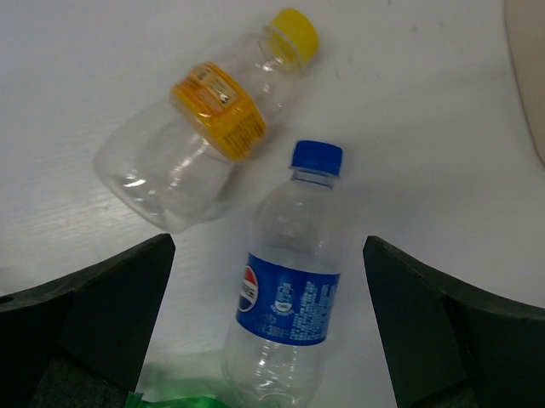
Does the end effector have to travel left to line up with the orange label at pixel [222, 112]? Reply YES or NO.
YES
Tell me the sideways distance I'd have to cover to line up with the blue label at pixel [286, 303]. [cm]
0.9cm to the right
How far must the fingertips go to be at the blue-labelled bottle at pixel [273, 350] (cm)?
6.9cm
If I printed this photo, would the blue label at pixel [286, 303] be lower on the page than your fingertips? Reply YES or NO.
YES
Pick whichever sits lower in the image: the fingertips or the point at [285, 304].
the point at [285, 304]
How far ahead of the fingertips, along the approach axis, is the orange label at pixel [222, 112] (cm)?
6.5cm
